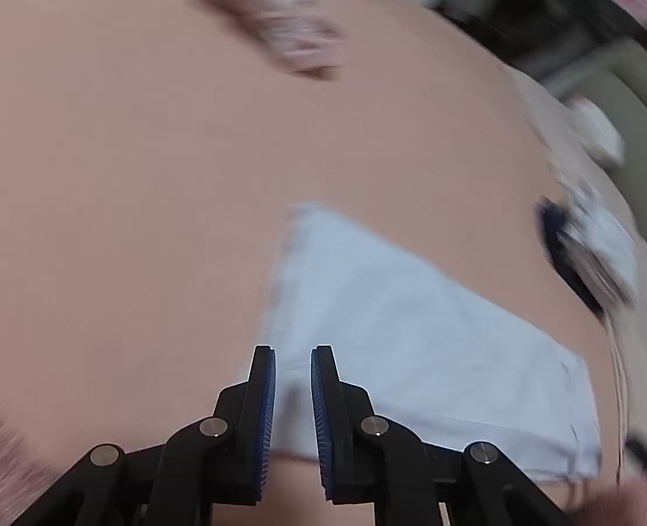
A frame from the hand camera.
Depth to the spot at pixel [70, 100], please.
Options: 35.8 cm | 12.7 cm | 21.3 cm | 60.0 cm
21.3 cm
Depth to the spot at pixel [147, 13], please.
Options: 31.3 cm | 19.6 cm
31.3 cm
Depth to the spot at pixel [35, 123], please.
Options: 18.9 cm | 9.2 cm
18.9 cm
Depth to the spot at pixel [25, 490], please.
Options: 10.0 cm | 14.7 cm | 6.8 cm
10.0 cm
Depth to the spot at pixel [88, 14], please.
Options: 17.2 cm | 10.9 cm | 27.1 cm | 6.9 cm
27.1 cm
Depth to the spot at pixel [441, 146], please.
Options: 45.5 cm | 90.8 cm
45.5 cm
